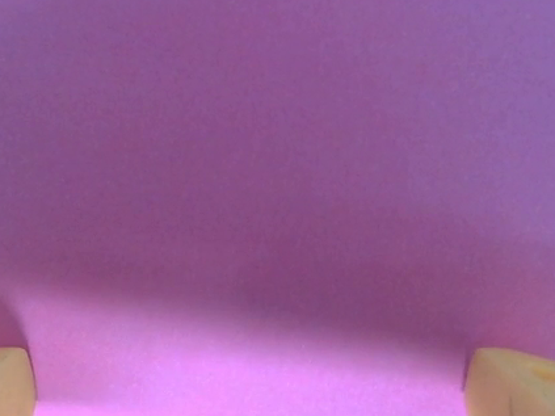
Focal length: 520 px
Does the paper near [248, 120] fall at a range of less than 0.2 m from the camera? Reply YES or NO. YES.
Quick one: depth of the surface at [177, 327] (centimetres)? It's roughly 8.8 cm from the lens.
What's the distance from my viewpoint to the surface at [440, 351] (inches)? Close to 3.7 in.
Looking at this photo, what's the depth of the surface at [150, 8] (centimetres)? It's about 6.9 cm away.
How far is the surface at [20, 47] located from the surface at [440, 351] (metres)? Estimated: 0.084 m.
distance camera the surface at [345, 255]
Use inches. Depth: 3.4 in.
